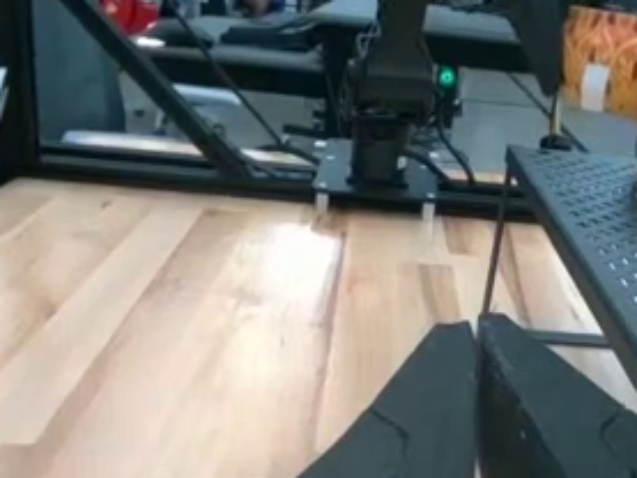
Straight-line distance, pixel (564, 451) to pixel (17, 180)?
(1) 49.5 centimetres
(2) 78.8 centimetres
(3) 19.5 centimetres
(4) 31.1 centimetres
(2) 78.8 centimetres
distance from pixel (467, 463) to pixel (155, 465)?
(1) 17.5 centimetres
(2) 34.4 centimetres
(2) 34.4 centimetres
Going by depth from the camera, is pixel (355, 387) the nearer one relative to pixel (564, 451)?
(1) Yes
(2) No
(2) No
